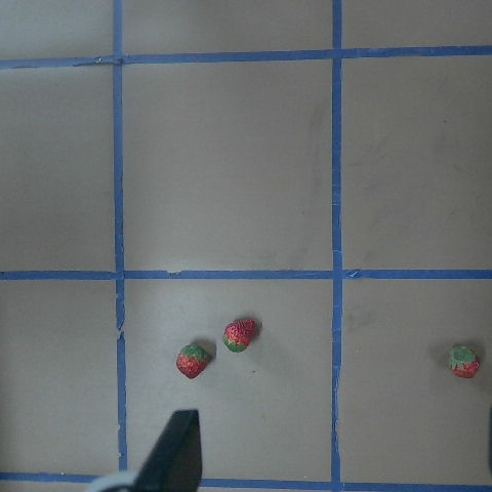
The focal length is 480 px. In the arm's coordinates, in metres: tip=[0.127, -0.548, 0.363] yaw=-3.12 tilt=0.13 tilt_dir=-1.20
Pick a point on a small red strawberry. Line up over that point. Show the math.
Small red strawberry: at (194, 358)
Where the gripper would land: (336, 306)
Error right in the picture ≈ -0.153 m
Error up in the picture ≈ -0.050 m
Picture right, in the arm's axes = (cos(yaw), sin(yaw)) = (cos(-3.12), sin(-3.12)) = (-1.000, -0.022)
Picture up, in the arm's axes = (-sin(yaw), cos(yaw)) = (0.022, -1.000)
Move = error right · picture right + error up · picture up = -0.153 · (-1.000, -0.022) + (-0.050) · (0.022, -1.000) = (0.152, 0.053) m
New position = tip + move = (0.127, -0.548) + (0.152, 0.053) = (0.279, -0.495) m
Distance to move = √(0.152² + 0.053²) = 0.161 m
Lined up before moving (within 0.02 m)? 0.161 ≥ 0.02, so no
